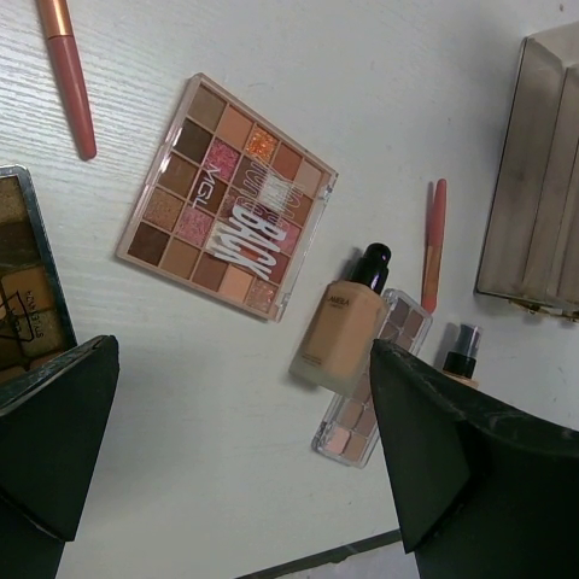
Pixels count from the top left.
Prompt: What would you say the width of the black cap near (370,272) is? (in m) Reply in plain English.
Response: Measured across, the black cap near (370,272) comes to 0.021 metres.

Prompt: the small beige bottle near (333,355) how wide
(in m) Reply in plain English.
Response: To grasp the small beige bottle near (333,355), the gripper must open about 0.041 metres.

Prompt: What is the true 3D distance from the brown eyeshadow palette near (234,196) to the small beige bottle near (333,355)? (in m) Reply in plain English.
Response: The distance of the brown eyeshadow palette near (234,196) from the small beige bottle near (333,355) is about 0.114 metres.

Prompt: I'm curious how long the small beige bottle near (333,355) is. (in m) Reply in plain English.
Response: Lengthwise, the small beige bottle near (333,355) comes in at around 0.100 metres.

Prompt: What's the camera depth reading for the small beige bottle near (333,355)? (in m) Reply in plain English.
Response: From the viewpoint of this photo, the small beige bottle near (333,355) is 0.293 metres away.

